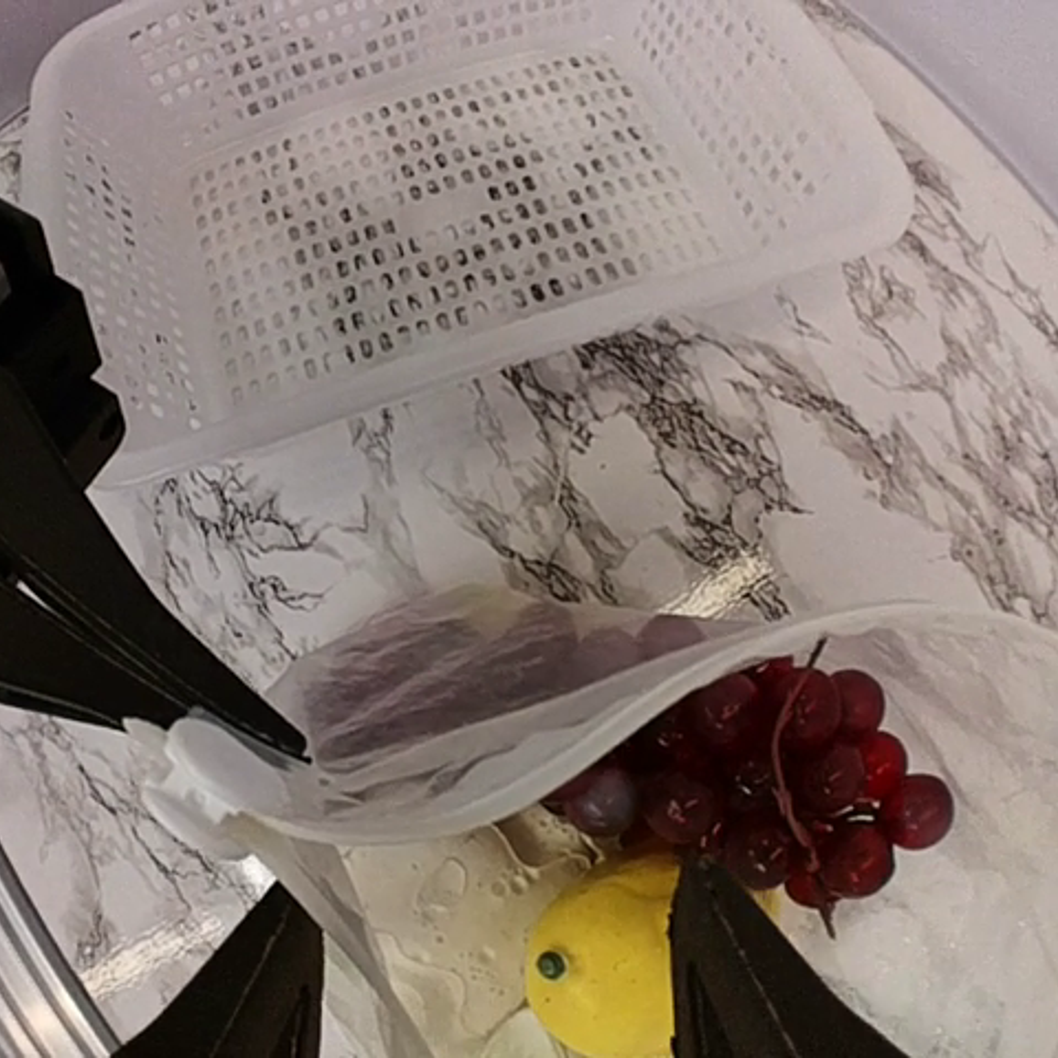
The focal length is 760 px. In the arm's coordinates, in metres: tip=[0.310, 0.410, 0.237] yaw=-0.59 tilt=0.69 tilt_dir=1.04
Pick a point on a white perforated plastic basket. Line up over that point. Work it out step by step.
White perforated plastic basket: at (318, 210)
Spot straight below the gripper: (511, 767)
Gap right in the image ~ -0.095 m
Gap up in the image ~ 0.275 m
Image right, in the arm's axes = (cos(yaw), sin(yaw)) = (cos(-0.59), sin(-0.59)) = (0.831, -0.556)
Image up, in the arm's axes = (-sin(yaw), cos(yaw)) = (0.556, 0.831)
Move = gap right * image right + gap up * image up = -0.095 * (0.831, -0.556) + 0.275 * (0.556, 0.831) = (0.074, 0.281) m
Goal = tip + move = (0.310, 0.410) + (0.074, 0.281) = (0.384, 0.691) m
Length of the move = sqrt(0.074**2 + 0.281**2) = 0.291 m
Lined up to begin with (within 0.02 m)? 0.291 >= 0.02, so no
